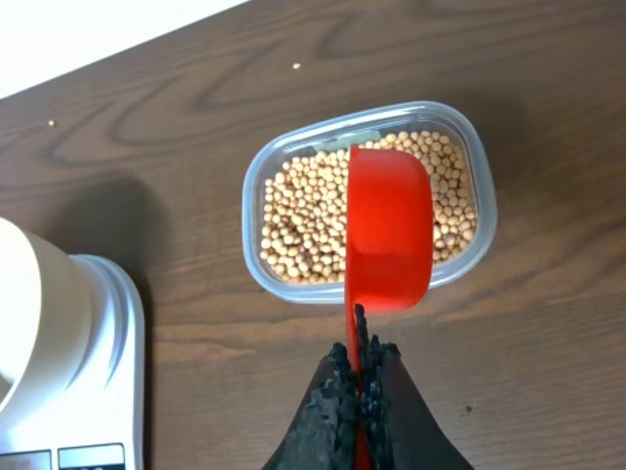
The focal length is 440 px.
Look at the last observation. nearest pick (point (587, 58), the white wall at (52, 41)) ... point (587, 58)
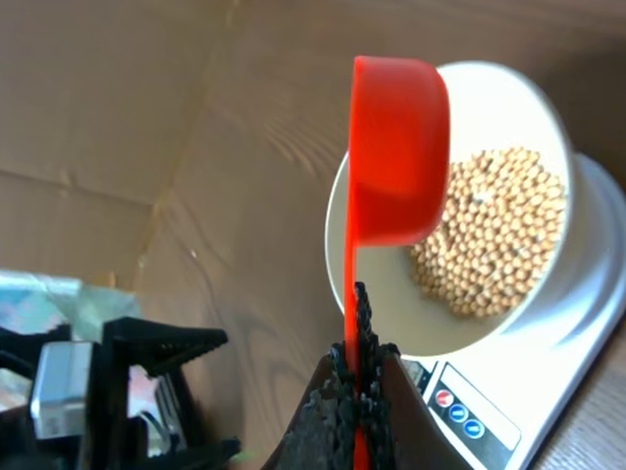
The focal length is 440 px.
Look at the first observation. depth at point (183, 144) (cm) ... 43.9
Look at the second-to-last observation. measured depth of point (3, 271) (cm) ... 40.4
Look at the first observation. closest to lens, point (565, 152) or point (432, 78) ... point (565, 152)
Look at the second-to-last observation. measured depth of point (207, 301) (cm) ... 38.2
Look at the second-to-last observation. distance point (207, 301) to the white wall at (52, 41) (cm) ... 34.3
